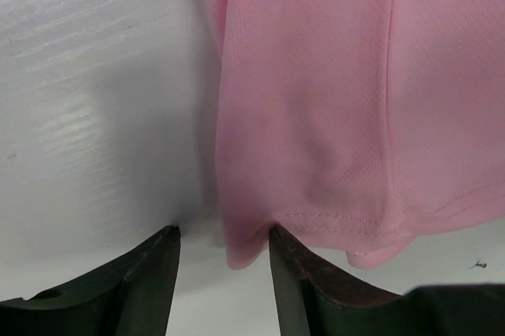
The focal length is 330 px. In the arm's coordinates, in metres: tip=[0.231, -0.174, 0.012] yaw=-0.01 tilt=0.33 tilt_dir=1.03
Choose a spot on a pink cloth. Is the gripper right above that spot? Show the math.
Pink cloth: at (362, 114)
Spot straight below the gripper: (222, 228)
Offset right in the picture ~ 0.051 m
Offset up in the picture ~ 0.054 m
Picture right, in the arm's axes = (cos(yaw), sin(yaw)) = (cos(-0.01), sin(-0.01)) = (1.000, -0.010)
Picture up, in the arm's axes = (-sin(yaw), cos(yaw)) = (0.010, 1.000)
Move = offset right * picture right + offset up * picture up = 0.051 * (1.000, -0.010) + 0.054 * (0.010, 1.000) = (0.052, 0.053) m
Goal = tip + move = (0.231, -0.174) + (0.052, 0.053) = (0.283, -0.121) m
Distance to move = sqrt(0.052**2 + 0.053**2) = 0.074 m
Lined up (within 0.02 m)? 0.074 >= 0.02, so no
